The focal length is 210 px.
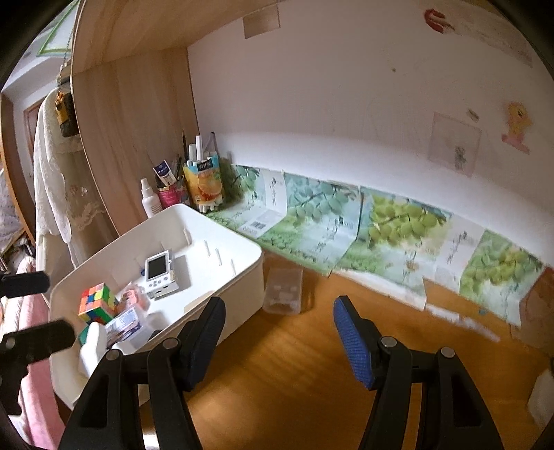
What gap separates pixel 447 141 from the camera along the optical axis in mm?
187

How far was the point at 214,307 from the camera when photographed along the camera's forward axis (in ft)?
0.328

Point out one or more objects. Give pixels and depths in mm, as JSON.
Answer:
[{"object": "leaf posters", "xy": [398, 221], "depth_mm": 300}, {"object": "wood panel", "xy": [131, 114], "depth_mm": 314}]

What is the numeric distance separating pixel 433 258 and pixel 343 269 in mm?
158

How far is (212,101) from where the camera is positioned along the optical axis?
15.47 inches

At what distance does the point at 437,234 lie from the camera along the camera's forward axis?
263mm

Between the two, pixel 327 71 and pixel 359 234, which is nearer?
pixel 327 71

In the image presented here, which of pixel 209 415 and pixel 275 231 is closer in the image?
pixel 209 415

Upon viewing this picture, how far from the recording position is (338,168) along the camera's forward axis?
1.042ft

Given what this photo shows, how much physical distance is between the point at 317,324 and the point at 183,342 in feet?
0.659

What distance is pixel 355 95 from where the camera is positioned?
0.761 feet

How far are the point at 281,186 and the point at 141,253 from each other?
30.0 centimetres

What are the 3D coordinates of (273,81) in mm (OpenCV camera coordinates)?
(-13, -282, 289)

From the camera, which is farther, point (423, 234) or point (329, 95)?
point (423, 234)

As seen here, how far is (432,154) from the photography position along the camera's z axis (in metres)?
0.211

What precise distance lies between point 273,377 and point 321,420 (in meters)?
0.071

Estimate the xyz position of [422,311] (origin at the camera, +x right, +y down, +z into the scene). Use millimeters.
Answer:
(195, 91, 236)

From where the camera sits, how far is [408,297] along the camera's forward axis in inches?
10.06
